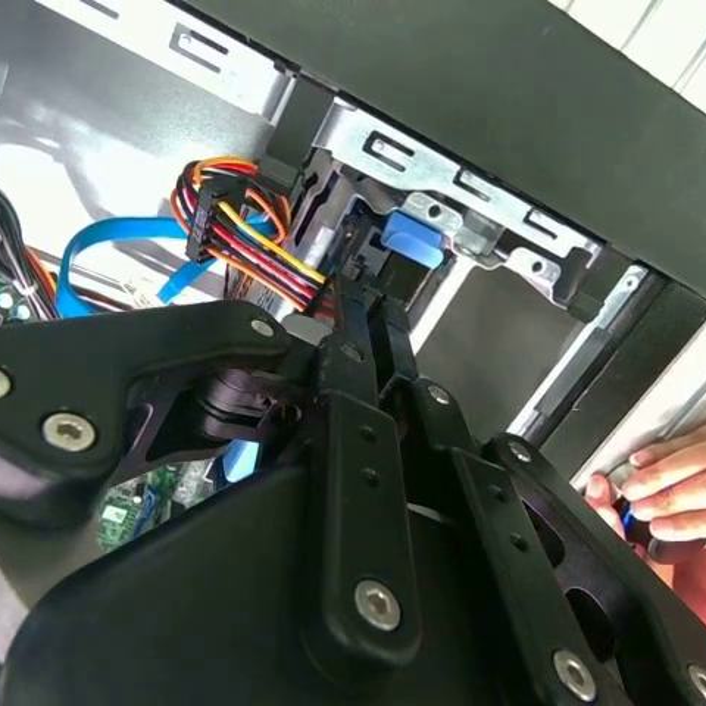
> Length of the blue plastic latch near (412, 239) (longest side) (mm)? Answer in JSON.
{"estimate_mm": 17}
